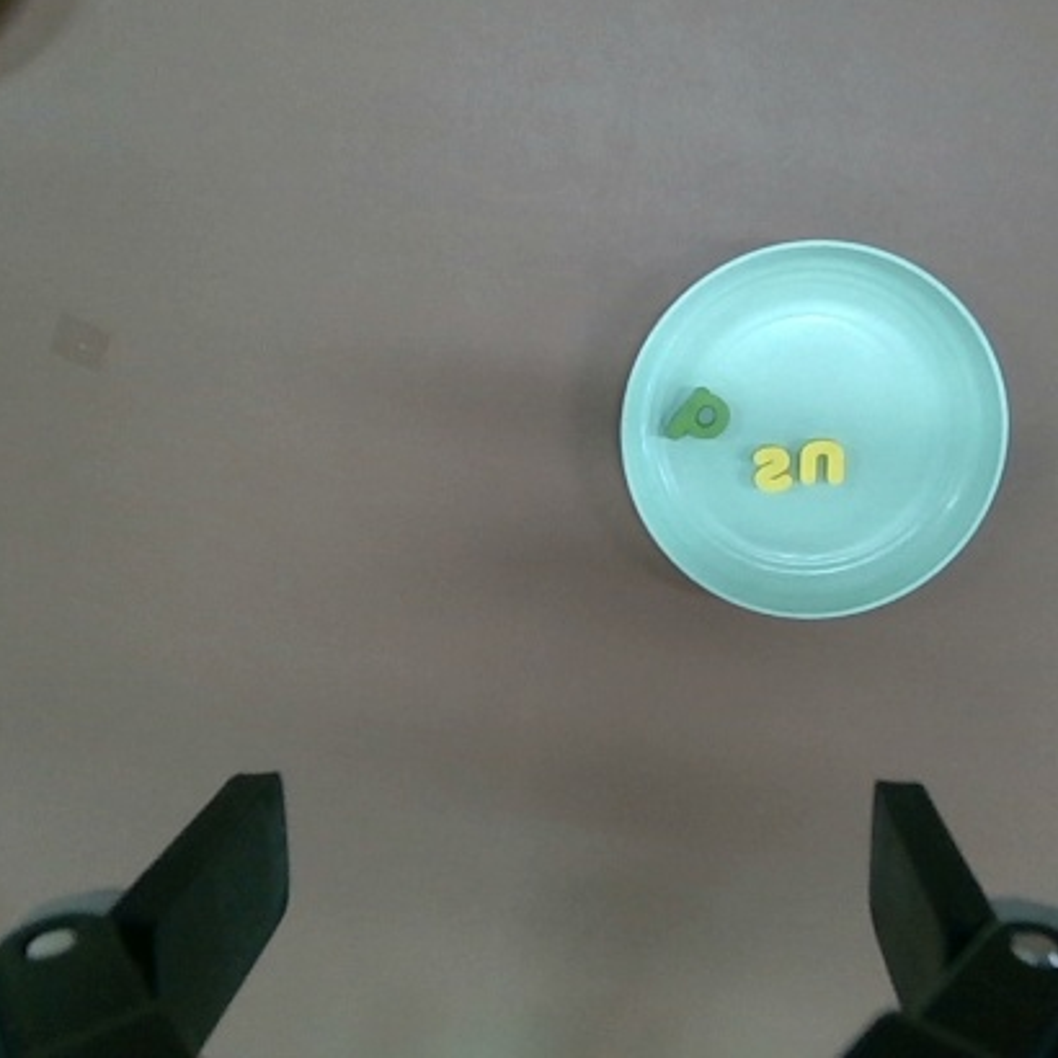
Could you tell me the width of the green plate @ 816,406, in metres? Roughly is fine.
approximately 0.20 metres
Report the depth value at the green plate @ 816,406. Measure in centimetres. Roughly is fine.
approximately 53 centimetres
